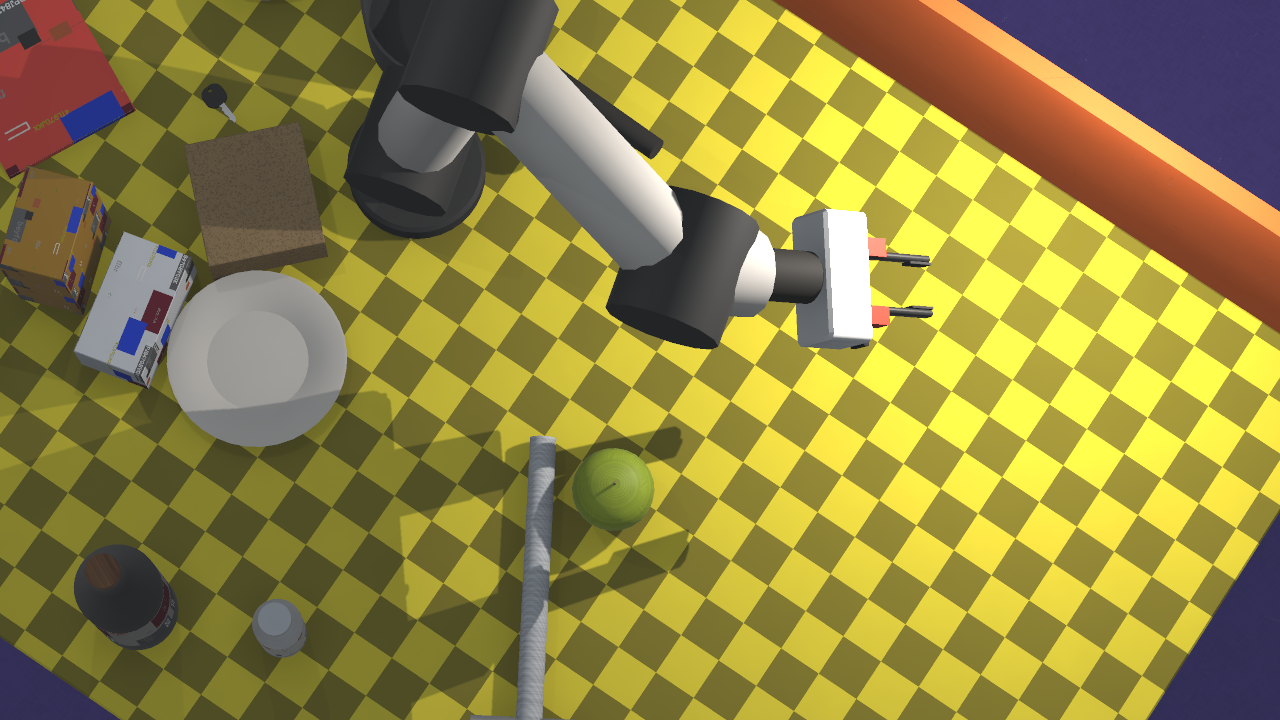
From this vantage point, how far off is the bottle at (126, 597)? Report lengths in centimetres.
292
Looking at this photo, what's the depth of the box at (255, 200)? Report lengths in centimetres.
316
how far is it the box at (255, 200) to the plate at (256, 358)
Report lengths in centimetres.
15
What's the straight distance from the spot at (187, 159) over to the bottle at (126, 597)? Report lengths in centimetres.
47
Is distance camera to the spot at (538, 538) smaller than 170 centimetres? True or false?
false
